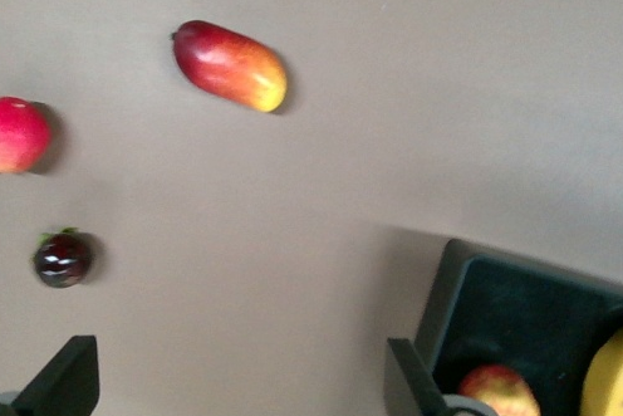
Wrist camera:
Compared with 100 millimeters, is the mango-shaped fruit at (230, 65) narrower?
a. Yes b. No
a.
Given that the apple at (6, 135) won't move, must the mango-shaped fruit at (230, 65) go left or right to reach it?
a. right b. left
b.
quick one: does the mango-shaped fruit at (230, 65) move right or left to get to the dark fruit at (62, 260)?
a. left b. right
a.
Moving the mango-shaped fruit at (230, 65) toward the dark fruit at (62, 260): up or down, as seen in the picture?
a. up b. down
b.
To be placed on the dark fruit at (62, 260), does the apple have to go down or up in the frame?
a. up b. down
b.
